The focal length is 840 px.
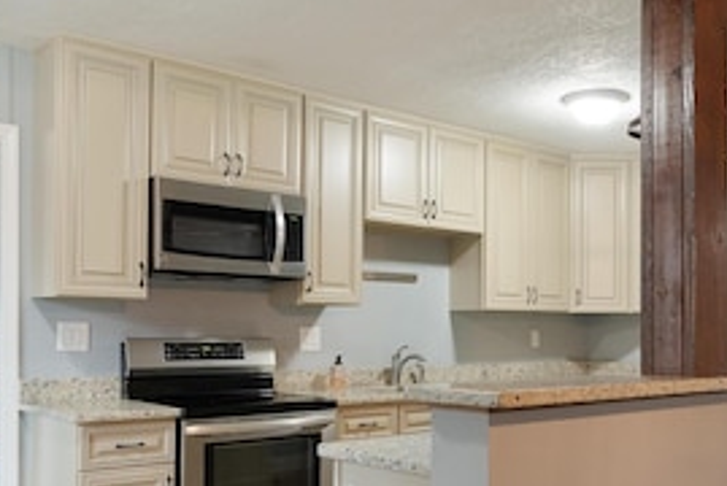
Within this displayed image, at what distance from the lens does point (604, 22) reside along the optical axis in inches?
123

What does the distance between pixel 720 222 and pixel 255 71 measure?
2.35 m

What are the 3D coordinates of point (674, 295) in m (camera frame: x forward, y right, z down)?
(2.10, 0.81, 0.14)

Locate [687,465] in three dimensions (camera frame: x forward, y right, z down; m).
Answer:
(1.96, 0.81, 0.55)

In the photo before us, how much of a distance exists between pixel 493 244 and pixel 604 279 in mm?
836

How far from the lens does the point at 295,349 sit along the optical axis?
4416mm

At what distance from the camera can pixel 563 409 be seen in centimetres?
168

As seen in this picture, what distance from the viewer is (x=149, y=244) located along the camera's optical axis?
3703mm

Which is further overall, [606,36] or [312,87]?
[312,87]

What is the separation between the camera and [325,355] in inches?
178

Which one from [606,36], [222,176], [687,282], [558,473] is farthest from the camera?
[222,176]

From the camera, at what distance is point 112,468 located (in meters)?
3.28

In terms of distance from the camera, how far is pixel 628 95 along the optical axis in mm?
3901

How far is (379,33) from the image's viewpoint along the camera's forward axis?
339 cm

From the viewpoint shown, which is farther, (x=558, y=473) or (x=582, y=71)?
(x=582, y=71)

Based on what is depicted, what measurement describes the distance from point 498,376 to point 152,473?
2.43m

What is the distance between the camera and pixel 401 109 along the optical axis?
14.6 ft

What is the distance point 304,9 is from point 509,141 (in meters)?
2.07

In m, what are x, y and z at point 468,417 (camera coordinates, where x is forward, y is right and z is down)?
(1.59, 0.21, 0.34)

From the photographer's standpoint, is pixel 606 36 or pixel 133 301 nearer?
pixel 606 36

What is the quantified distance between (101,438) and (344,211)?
1.62 metres

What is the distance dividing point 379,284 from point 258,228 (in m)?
1.02

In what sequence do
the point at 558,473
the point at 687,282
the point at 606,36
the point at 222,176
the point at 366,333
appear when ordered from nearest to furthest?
the point at 558,473 → the point at 687,282 → the point at 606,36 → the point at 222,176 → the point at 366,333
